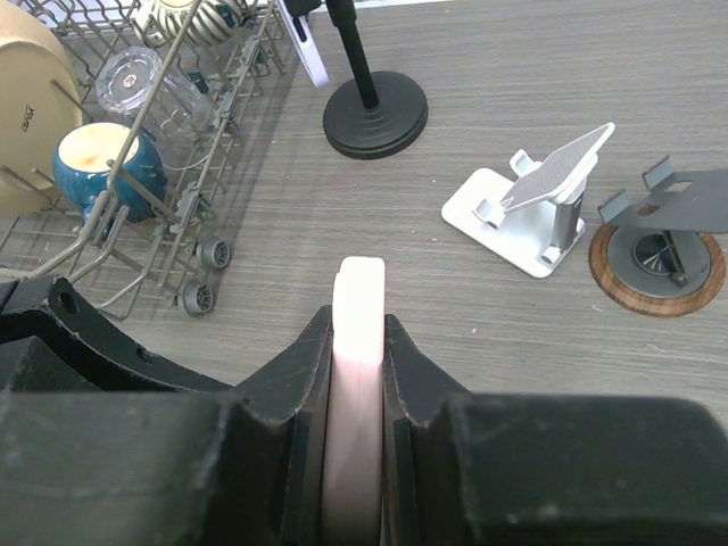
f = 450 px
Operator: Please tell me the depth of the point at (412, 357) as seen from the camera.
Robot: around 10.1 centimeters
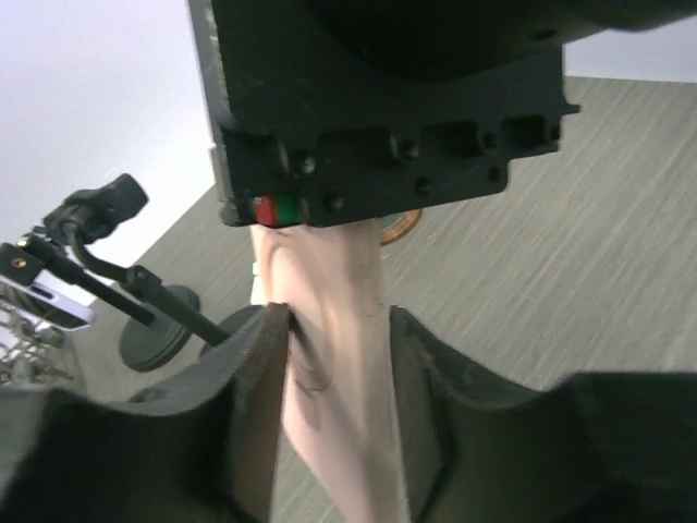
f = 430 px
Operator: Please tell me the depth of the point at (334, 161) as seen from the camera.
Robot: around 7.2 centimeters
